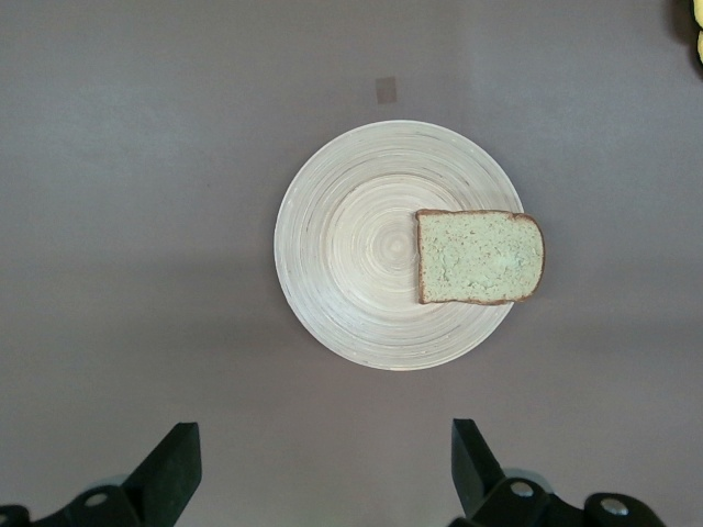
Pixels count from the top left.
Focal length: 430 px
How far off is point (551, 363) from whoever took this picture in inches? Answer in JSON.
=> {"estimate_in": 22.1}
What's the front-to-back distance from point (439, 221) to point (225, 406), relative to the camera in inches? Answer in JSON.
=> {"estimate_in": 3.8}
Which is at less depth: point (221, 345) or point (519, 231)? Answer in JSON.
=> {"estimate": "point (519, 231)"}
